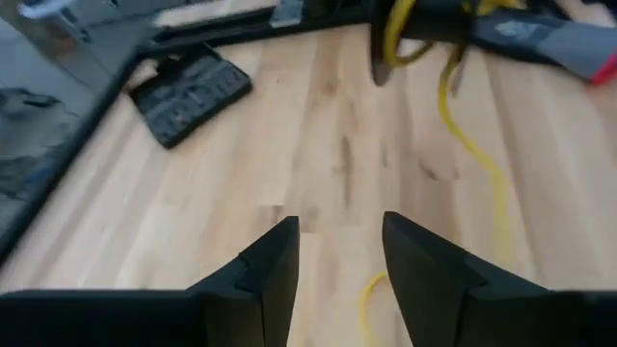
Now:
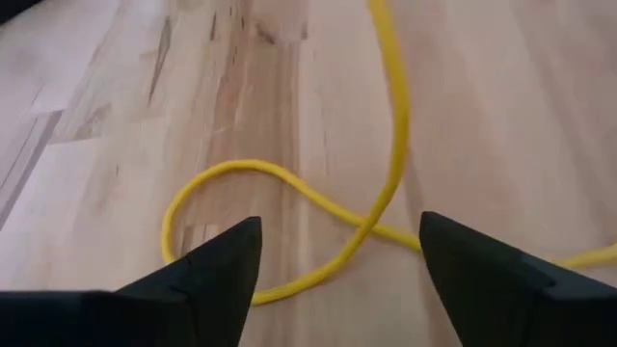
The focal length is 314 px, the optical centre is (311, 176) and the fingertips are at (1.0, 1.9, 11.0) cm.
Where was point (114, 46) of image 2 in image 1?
[306, 157]
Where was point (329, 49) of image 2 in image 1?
[477, 192]
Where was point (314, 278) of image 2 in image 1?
out of view
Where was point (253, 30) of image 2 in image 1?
[416, 164]
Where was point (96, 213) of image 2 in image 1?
[329, 296]
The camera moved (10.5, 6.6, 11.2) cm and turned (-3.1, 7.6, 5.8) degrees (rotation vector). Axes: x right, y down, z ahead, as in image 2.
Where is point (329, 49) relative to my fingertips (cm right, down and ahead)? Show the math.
Same point in image 1: (477, 192)
Lens distortion: small
Corrected for the turn = (477, 192) rotated by (3.1, -7.6, -5.8) degrees = (427, 161)
Parallax in y = 161 - 49 = 112 px
Pixels from centre = 161 - 176 = -15 px
Depth = (focal length * move down - pixels from centre * move ahead) / parallax = (314 * 6.6 - (-15) * 11.2) / 112 = (2072.4 - (-168)) / 112 = 2240.4 / 112 = 20.0 cm
Right of the camera = (x - centre x) * depth / focal length = (329 - 311) * 20.0 / 314 = 1.1 cm
Down from the camera = (y - centre y) * depth / focal length = (49 - 176) * 20.0 / 314 = -8.1 cm
From the fingertips = (right, down, depth) - fingertips = (1.1, -8.1, 20.0) - (1.0, 1.9, 11.0) = (0.1, -10.0, 9.0) cm
Between the fingers? no
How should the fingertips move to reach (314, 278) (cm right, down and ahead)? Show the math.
Same point in image 1: out of view, so can't triangulate
Depth by eye ≈ 12.7 cm
Right of the camera = (x - centre x) * depth / focal length = (314 - 311) * 12.7 / 314 = 0.1 cm
Down from the camera = (y - centre y) * depth / focal length = (278 - 176) * 12.7 / 314 = 4.1 cm
From the fingertips = (right, down, depth) - fingertips = (0.1, 4.1, 12.7) - (1.0, 1.9, 11.0) = (-0.9, 2.2, 1.7) cm
Between the fingers? no
